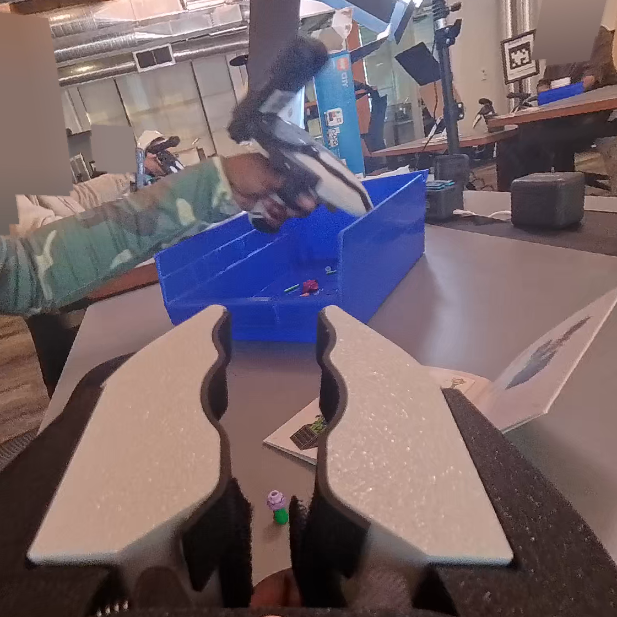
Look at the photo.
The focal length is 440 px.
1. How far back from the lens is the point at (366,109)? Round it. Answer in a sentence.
The camera's distance to the point at (366,109) comes out to 188 inches.
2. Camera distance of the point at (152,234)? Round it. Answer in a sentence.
From the viewpoint of this photo, the point at (152,234) is 20 inches away.
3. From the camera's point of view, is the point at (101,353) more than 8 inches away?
yes
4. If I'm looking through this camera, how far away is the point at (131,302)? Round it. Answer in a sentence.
The depth at the point at (131,302) is 27 inches.
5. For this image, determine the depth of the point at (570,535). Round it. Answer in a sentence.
Along the camera's viewing axis, the point at (570,535) is 3 inches out.
